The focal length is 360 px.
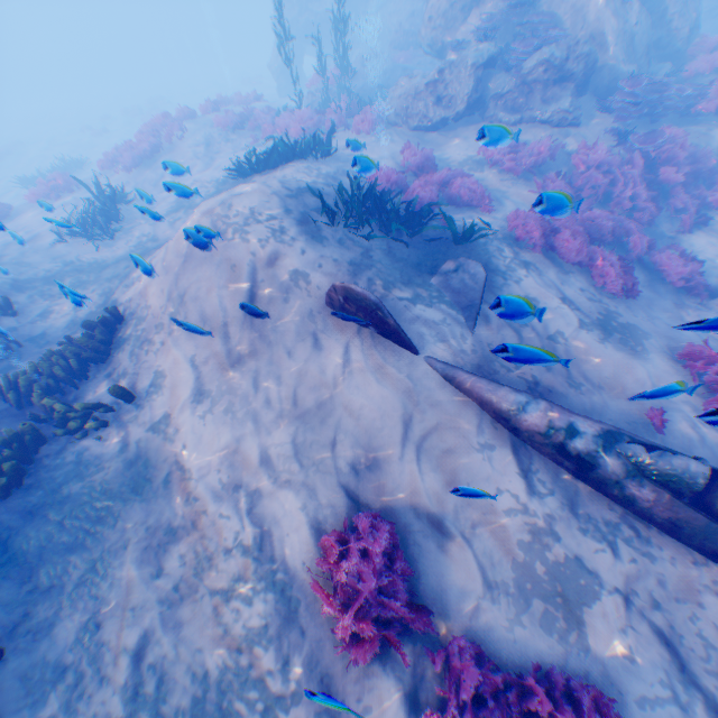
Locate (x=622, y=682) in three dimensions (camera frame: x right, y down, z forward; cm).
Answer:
(301, 370, 411)

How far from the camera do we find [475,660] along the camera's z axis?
4.04 meters

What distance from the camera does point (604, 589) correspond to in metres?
4.61

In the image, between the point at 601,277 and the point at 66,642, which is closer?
the point at 66,642

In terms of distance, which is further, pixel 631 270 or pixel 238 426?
pixel 631 270

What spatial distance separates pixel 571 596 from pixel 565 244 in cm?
732

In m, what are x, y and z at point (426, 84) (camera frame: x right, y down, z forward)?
(2.54, -10.27, 13.45)

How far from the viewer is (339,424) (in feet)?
18.5

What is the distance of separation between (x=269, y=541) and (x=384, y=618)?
69.7 inches

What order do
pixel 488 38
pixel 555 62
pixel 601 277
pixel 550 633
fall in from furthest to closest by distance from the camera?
pixel 488 38 → pixel 555 62 → pixel 601 277 → pixel 550 633

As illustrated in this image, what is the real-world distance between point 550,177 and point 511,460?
918cm

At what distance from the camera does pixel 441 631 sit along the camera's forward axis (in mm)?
4363

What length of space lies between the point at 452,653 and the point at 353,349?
14.0 ft

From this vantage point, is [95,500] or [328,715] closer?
[328,715]

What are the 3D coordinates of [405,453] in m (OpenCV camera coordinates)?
(0.70, 1.43, 5.41)

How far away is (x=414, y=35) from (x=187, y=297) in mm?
23774

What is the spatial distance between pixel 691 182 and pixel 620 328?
805cm

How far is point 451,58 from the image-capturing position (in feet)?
49.2

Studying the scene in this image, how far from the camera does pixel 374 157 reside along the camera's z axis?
496 inches

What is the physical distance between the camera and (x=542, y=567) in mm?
4738

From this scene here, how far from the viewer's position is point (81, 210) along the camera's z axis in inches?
569

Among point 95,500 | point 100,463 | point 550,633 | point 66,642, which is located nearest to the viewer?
point 550,633

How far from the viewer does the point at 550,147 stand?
11.4 meters
